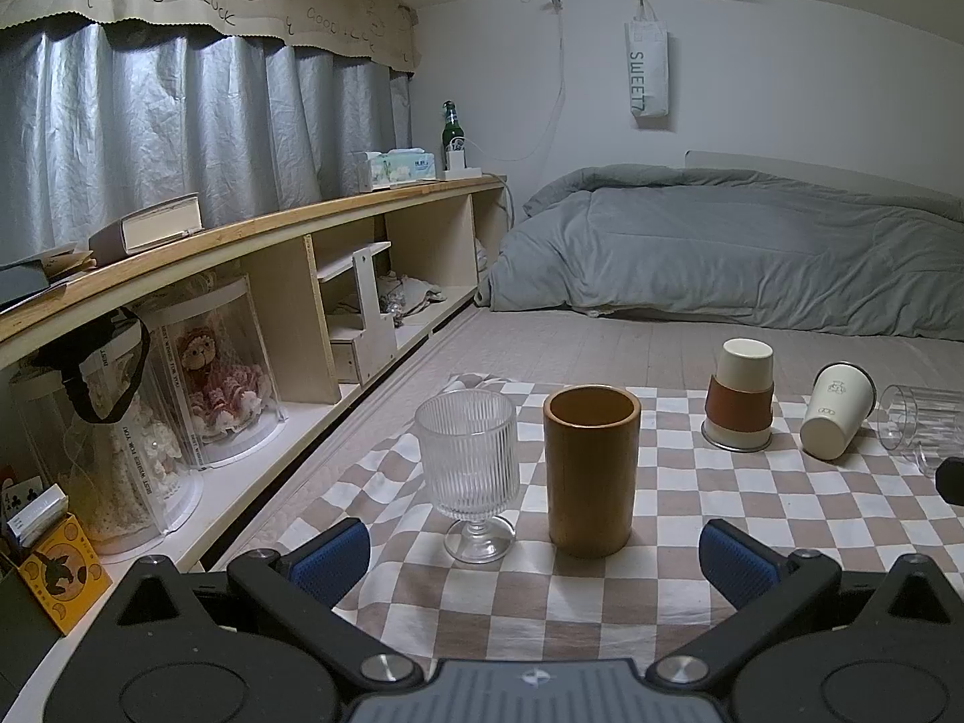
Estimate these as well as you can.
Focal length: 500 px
<question>Suppose the brown wooden cup at x=608, y=474 is pushed on its left side, camera view. Does it slide toward the white paper cup at x=845, y=393? Answer in JSON.</question>
<answer>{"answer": "yes"}</answer>
<question>If the brown wooden cup at x=608, y=474 is to end up where the white paper cup at x=845, y=393 is now, must it go right or left in the camera view? Answer in JSON.</question>
<answer>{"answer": "right"}</answer>
